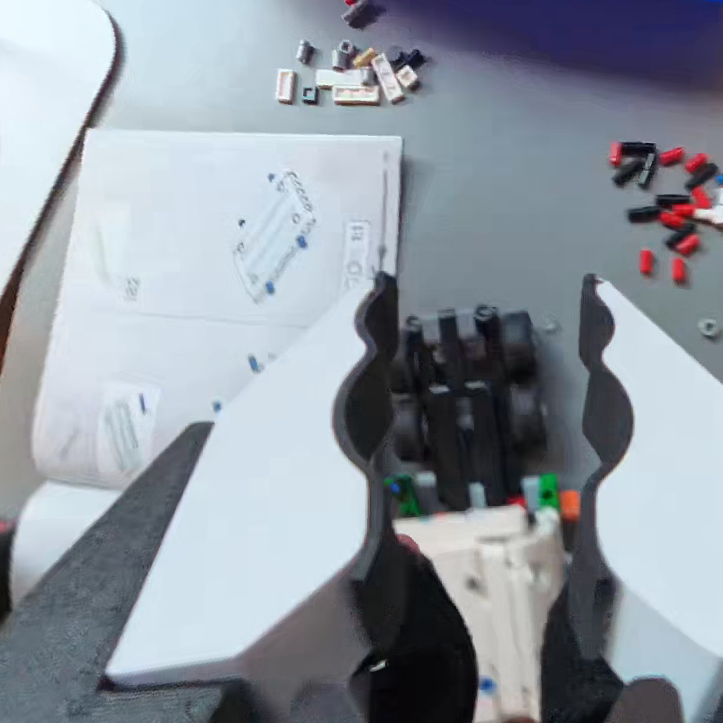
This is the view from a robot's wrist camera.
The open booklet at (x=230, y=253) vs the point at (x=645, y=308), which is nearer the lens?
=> the point at (x=645, y=308)
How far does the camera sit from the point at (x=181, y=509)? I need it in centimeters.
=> roughly 8.6 centimeters
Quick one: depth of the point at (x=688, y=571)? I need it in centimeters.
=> roughly 6.6 centimeters
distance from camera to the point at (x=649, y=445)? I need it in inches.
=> roughly 3.3 inches
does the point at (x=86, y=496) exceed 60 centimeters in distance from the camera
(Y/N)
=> N
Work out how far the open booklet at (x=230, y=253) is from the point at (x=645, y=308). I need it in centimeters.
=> roughly 21.2 centimeters
